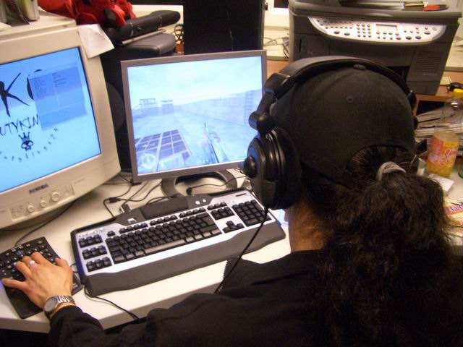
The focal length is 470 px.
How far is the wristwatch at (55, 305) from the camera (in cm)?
95.8
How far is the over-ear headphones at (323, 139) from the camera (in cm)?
60.2
